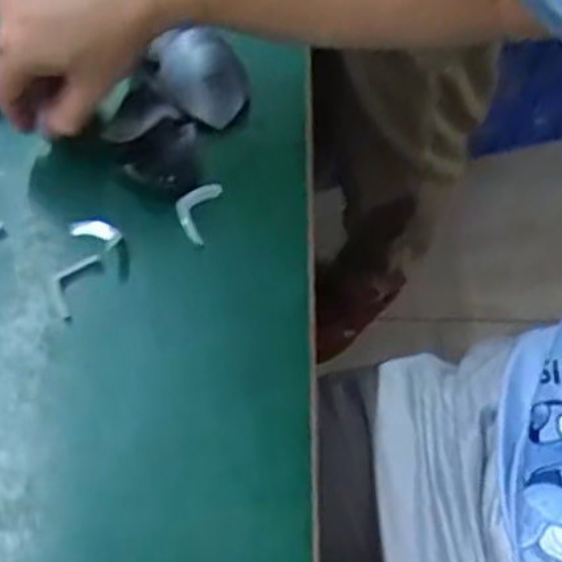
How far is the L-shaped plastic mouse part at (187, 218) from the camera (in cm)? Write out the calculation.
Endpoints: (215, 183), (193, 244)
Physical size ≈ 4.3 cm
Size in pixels = √((215 − 193)² + (244 − 183)²) = 65 px
Focal length ≈ 740 px
Distance from the camera = focal length × physical size / size in pixels = 740 × 4.3 / 65 = 49.0 cm
